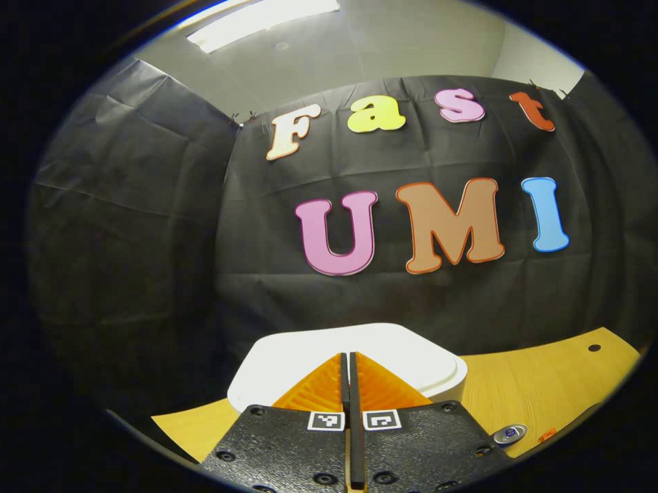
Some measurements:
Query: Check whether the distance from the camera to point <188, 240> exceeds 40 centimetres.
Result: yes
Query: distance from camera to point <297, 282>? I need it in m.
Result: approx. 0.760 metres
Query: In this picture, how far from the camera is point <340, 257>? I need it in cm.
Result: approx. 69.7 centimetres
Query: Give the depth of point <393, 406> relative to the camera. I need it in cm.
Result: approx. 7.2 centimetres
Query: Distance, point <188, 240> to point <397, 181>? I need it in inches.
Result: approx. 30.7 inches
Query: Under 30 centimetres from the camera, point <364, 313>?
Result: no
